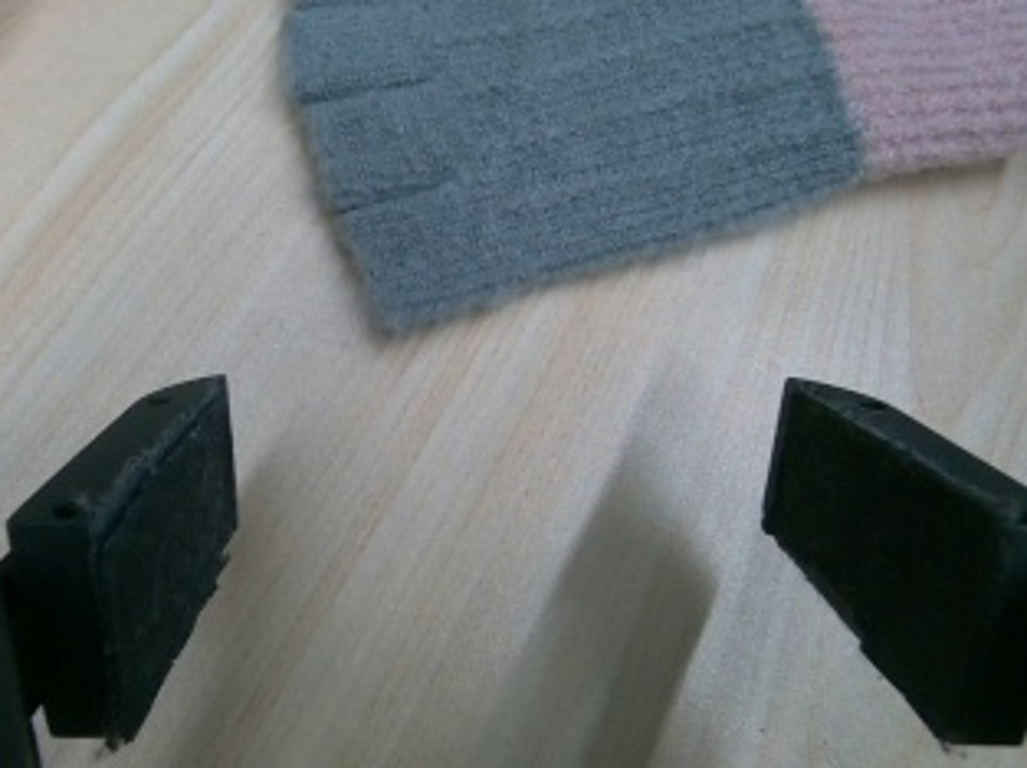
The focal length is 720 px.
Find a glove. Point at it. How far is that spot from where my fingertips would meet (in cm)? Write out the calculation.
Where the fingertips would meet: pixel (500, 421), depth ≈ 11.4 cm
Glove: pixel (565, 129), depth ≈ 13.3 cm
Ahead = object depth - fingertip depth = 13.3 - 11.4 = 1.9 cm
Right of the fingertips ≈ 1.4 cm
Down from the fingertips ≈ -5.3 cm
Distance = √(ahead² + right² + down²) = √(1.9² + 1.4² + (-5.3)²) = 5.8 cm
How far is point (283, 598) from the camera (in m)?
0.105
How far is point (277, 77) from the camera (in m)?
0.142
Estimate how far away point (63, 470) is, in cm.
6.6
